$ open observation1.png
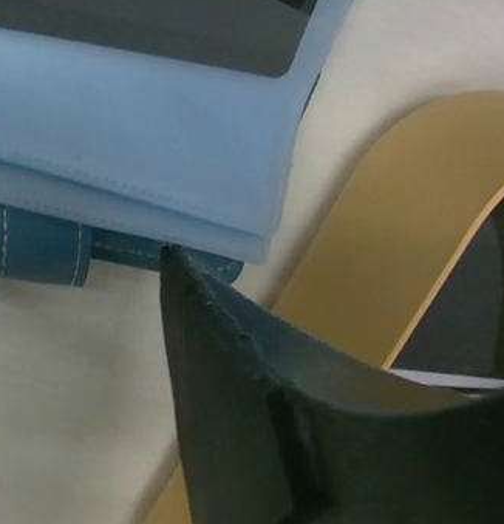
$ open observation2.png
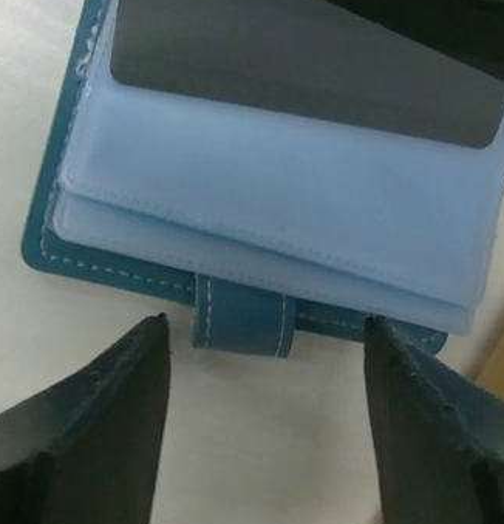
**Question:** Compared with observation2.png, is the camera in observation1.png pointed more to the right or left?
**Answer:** Right

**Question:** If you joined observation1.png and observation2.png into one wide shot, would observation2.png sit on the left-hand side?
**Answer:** Yes

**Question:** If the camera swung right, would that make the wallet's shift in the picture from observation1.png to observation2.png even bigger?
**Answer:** No

